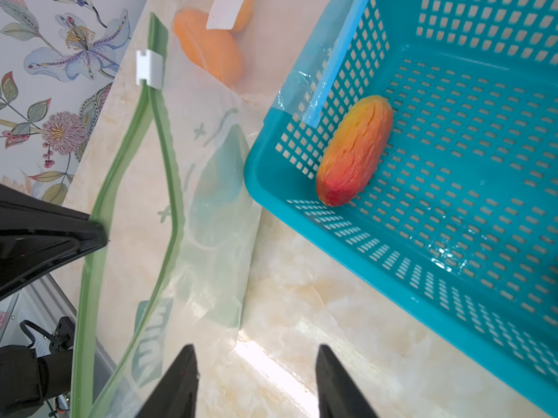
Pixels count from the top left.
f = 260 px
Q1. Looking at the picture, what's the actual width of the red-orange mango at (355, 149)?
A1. Approximately 5.1 cm

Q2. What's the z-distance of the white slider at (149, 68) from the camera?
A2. Approximately 13.3 cm

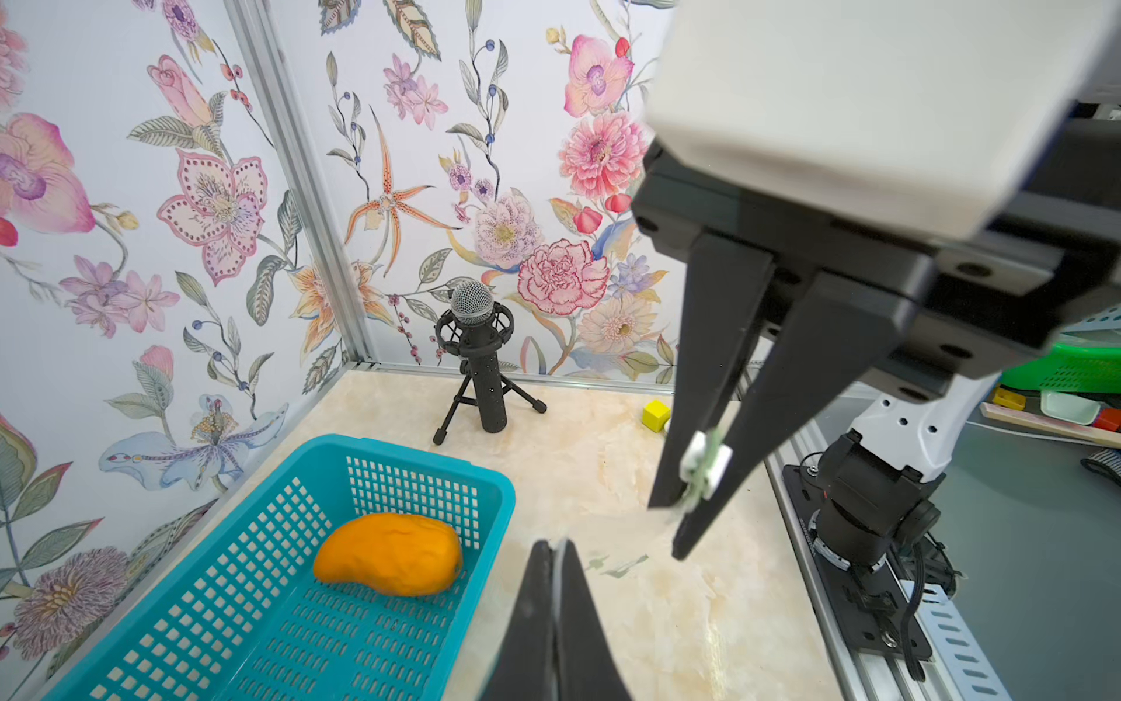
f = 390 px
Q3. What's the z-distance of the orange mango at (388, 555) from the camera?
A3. Approximately 38.5 cm

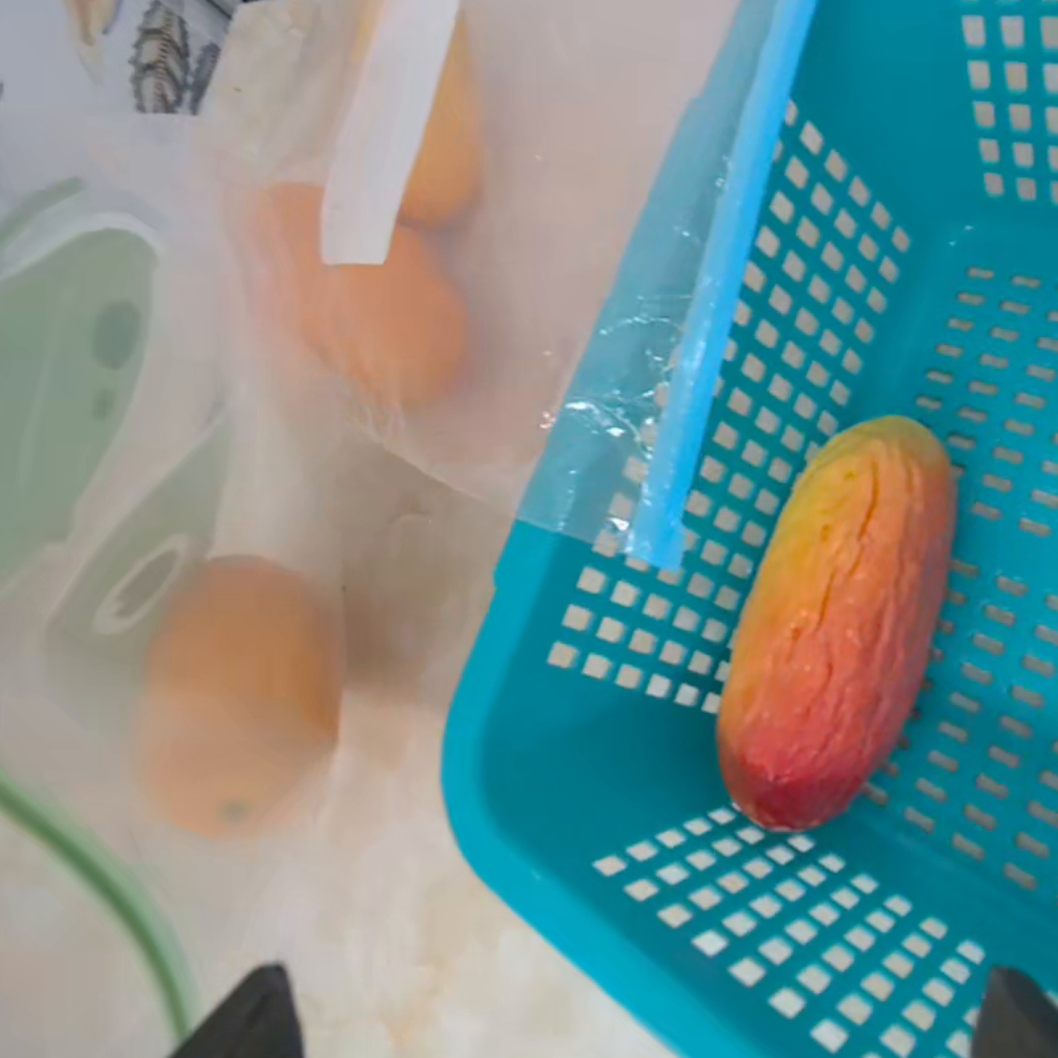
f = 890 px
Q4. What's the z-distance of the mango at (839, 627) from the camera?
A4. Approximately 24.6 cm

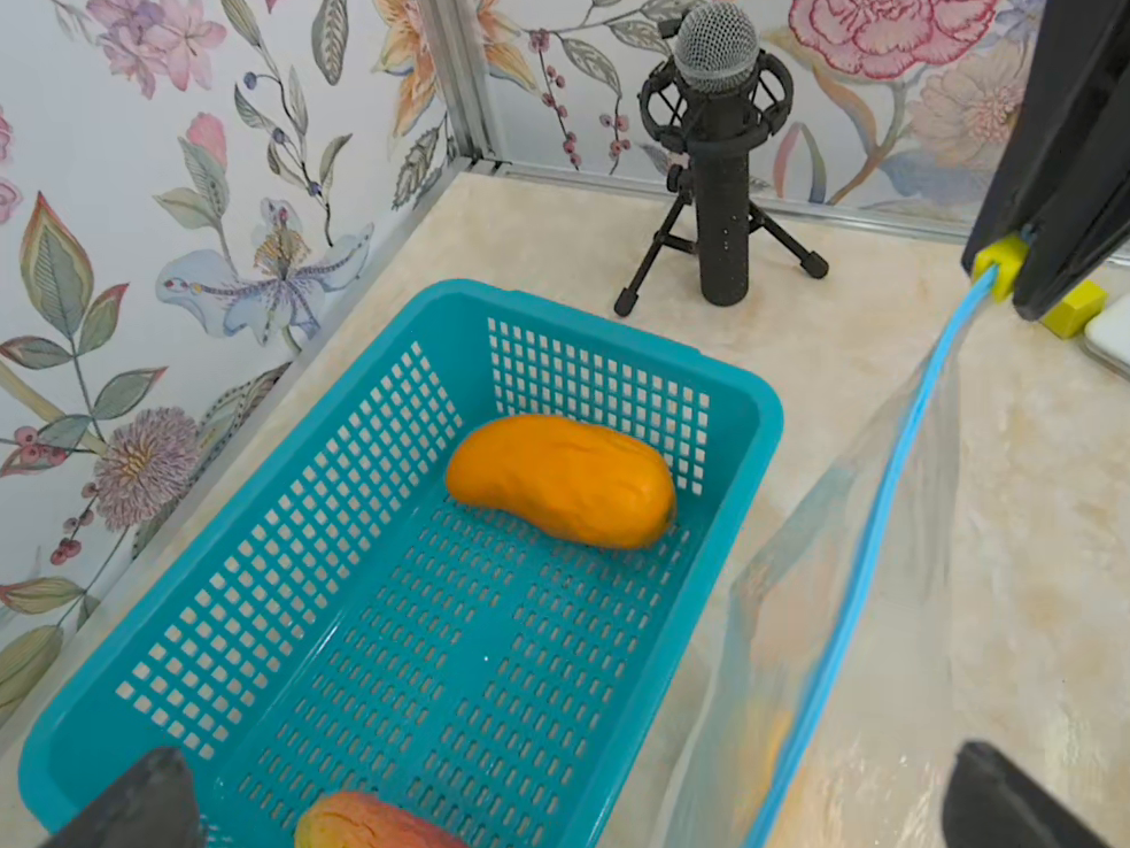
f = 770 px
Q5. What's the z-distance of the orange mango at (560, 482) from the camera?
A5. Approximately 46.3 cm

